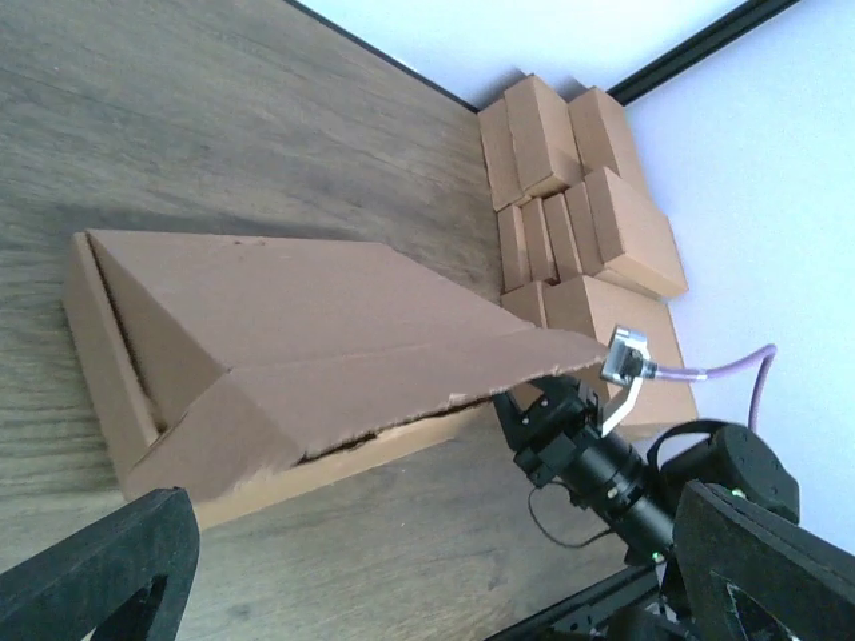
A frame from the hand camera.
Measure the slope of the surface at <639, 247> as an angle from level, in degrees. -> 1
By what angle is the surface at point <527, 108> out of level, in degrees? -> 88
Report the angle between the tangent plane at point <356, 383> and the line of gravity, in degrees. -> 40
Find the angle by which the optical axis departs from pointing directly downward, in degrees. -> 49
